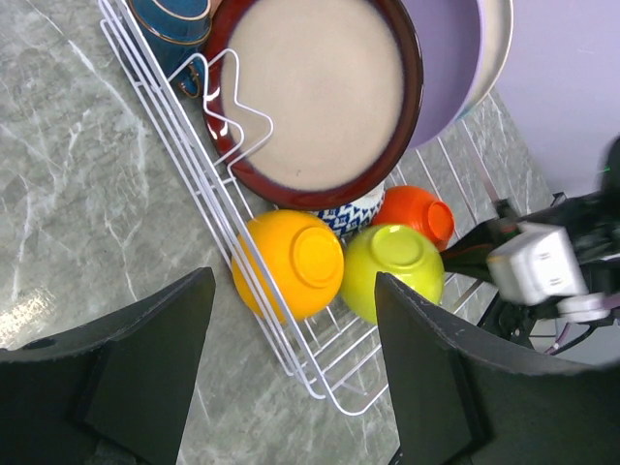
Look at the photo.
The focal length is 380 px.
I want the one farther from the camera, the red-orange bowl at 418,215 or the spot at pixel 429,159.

the spot at pixel 429,159

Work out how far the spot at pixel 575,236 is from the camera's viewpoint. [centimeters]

30.9 centimeters

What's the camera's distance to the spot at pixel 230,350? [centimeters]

35.7 centimeters

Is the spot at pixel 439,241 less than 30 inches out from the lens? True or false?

true

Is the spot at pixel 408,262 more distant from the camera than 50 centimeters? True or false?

false

